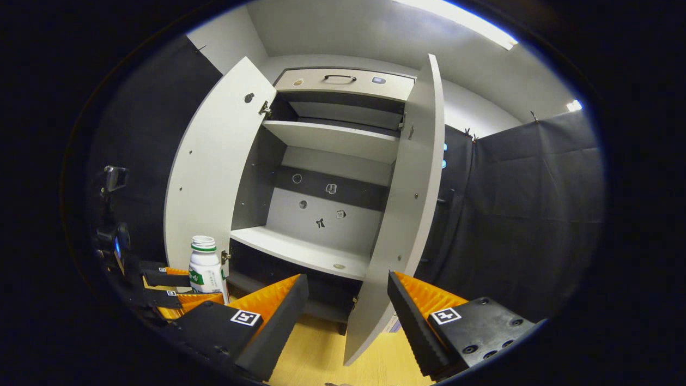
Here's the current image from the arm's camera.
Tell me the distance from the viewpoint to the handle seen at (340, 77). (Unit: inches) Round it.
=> 19 inches
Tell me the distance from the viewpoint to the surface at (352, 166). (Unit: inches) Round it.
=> 29 inches
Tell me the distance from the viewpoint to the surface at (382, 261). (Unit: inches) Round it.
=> 12 inches
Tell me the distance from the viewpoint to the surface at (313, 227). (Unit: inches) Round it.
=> 29 inches
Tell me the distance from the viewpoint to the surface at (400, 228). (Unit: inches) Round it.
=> 10 inches
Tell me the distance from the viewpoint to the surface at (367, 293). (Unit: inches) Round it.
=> 14 inches
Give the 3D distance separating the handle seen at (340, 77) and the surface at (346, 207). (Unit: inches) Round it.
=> 23 inches
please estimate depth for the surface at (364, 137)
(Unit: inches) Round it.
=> 20 inches
